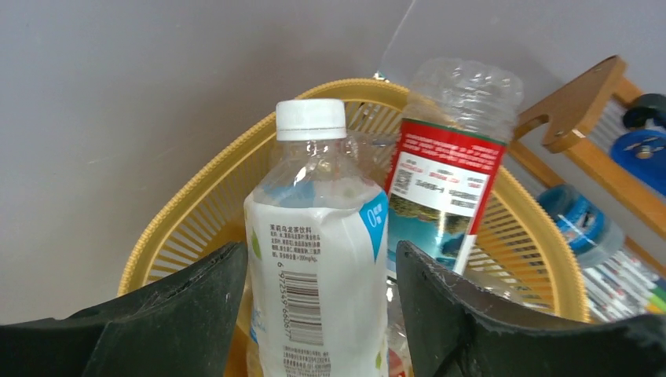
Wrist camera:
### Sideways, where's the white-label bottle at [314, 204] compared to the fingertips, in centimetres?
0.2 centimeters to the left.

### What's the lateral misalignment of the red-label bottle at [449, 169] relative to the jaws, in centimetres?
6.5 centimeters to the right.

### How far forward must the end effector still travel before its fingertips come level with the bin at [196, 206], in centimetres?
4.6 centimeters.

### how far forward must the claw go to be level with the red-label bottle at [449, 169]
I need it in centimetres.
4.4 centimeters.

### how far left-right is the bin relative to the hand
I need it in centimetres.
7.6 centimeters to the left.

